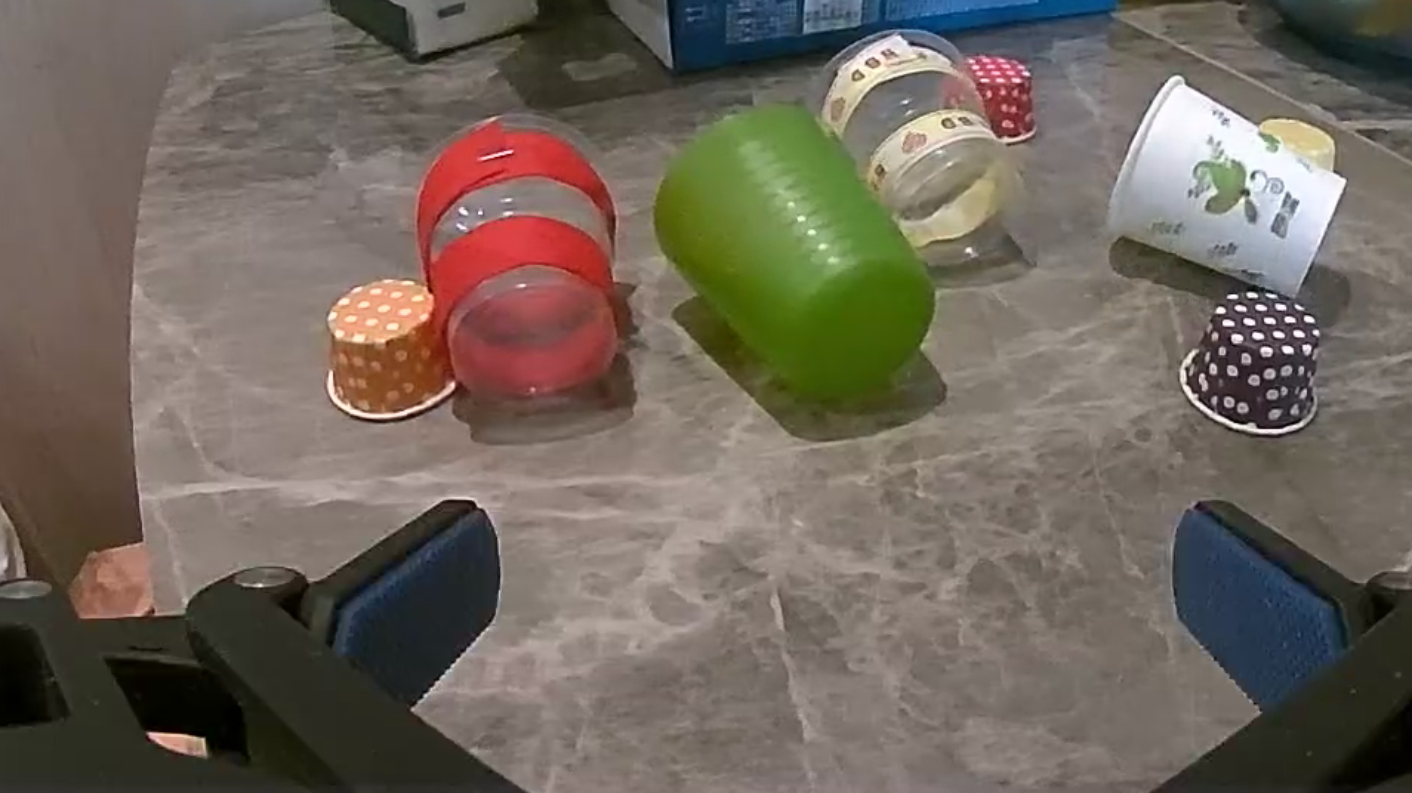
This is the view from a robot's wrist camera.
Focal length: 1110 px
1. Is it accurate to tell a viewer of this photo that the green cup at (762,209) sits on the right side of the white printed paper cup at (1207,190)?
No.
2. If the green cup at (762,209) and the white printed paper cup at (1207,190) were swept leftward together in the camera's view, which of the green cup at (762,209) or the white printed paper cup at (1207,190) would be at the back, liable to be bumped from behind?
The white printed paper cup.
